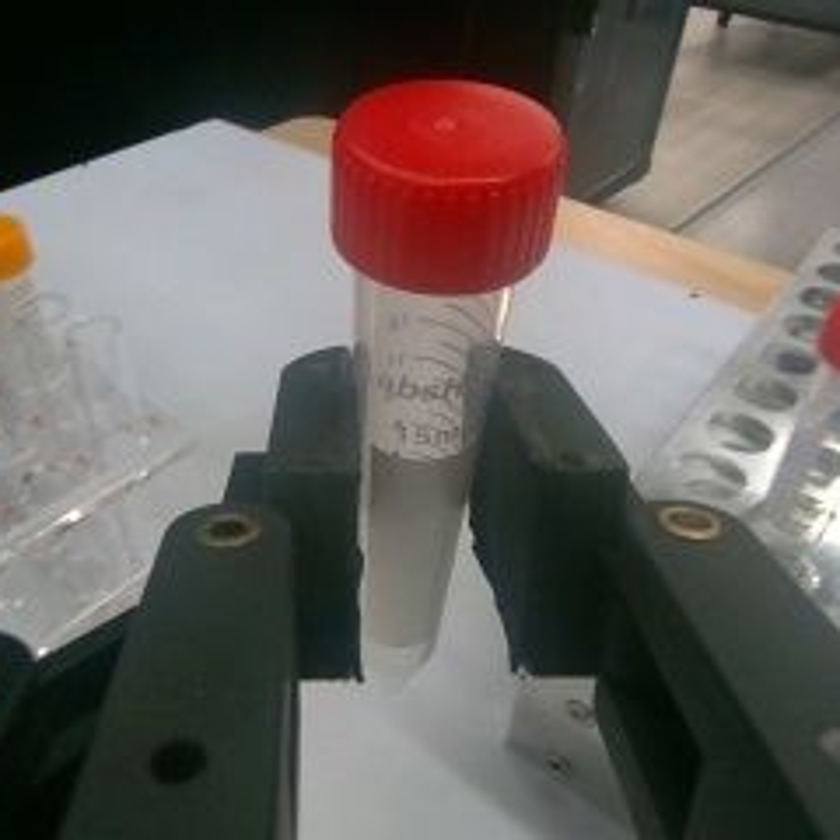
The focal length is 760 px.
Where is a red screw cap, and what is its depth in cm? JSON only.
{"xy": [449, 148], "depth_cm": 5.8}
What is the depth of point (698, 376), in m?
0.362
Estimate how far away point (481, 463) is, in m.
0.090
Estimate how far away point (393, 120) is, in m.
0.061
